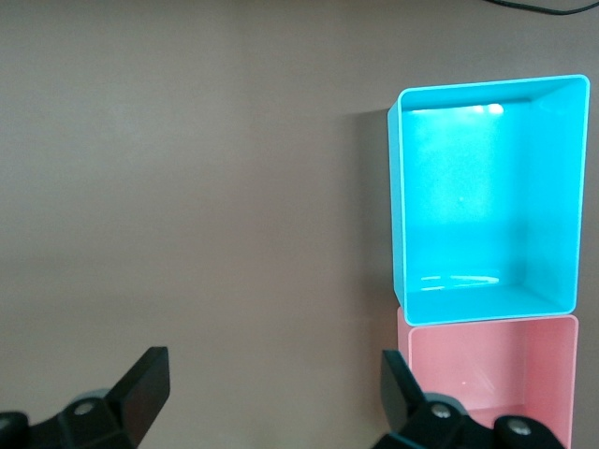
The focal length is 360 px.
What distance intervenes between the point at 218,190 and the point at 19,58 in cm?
35.2

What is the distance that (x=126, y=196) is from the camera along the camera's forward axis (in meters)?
0.57

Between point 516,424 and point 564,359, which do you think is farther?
point 564,359

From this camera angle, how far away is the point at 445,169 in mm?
566

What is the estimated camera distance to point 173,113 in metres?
0.55

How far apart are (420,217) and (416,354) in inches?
9.40

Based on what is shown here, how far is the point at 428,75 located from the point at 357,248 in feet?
0.94

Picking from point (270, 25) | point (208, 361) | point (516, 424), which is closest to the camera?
point (516, 424)

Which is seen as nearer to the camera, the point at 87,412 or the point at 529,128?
the point at 87,412

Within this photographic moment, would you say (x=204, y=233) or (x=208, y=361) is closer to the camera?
(x=204, y=233)

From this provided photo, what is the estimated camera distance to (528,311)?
0.51m

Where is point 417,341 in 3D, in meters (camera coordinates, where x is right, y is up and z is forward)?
(0.198, -0.198, 0.615)

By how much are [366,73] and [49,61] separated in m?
0.48

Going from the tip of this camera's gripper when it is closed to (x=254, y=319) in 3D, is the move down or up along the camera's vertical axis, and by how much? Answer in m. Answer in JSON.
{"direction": "down", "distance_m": 0.098}

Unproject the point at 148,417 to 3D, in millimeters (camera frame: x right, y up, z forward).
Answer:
(-56, -69, 130)

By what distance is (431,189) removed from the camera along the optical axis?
572mm

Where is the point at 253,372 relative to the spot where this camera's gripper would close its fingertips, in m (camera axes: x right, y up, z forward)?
(-0.074, -0.195, 0.462)

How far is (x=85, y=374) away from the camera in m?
0.63

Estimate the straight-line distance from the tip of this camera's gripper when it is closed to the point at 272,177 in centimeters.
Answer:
42.8

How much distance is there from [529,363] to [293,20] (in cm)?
67.7

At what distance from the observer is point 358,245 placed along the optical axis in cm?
58.7

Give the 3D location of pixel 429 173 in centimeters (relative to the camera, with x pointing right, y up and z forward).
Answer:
(20.0, 8.2, 56.7)

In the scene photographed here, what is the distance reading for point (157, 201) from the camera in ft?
1.89

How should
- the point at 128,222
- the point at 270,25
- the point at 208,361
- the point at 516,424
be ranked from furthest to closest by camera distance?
the point at 208,361 > the point at 128,222 > the point at 270,25 > the point at 516,424

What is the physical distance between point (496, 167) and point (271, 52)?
0.39 metres

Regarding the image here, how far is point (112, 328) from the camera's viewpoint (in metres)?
0.61

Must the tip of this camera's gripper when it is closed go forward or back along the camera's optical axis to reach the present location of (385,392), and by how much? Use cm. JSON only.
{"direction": "back", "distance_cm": 2.5}
